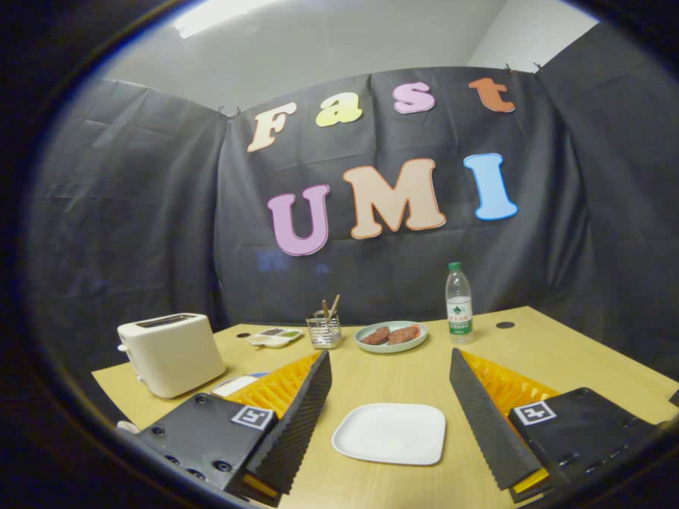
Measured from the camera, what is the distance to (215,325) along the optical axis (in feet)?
3.560

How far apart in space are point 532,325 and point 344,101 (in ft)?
4.555

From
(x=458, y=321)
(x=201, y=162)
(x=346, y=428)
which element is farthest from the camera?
(x=201, y=162)

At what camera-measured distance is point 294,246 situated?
3.623 ft

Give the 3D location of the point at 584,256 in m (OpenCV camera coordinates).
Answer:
(0.985, 0.004, 0.635)

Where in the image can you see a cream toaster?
(171, 352)

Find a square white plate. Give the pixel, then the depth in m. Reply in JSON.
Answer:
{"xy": [390, 433], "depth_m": 0.256}

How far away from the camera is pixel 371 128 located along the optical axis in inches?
39.34

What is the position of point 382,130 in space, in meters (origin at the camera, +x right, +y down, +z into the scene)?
(0.163, -0.651, 0.985)

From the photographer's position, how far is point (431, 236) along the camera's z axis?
91.6 cm

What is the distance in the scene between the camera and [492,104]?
801 millimetres

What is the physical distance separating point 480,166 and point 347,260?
28.47 inches

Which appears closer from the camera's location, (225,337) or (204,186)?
(225,337)

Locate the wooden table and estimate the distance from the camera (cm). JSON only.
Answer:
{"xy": [554, 355], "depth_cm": 31.9}

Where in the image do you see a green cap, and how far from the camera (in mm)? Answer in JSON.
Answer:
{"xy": [455, 267], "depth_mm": 563}

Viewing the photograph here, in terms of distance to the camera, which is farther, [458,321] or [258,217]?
[258,217]

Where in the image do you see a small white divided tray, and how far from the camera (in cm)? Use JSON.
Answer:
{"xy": [274, 337], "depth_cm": 79.6}

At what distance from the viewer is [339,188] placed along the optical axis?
1.042m

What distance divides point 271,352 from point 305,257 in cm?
51.5

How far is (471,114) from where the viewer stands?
842mm

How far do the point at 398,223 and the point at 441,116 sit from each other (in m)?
0.630

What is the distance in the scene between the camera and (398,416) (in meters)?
0.296
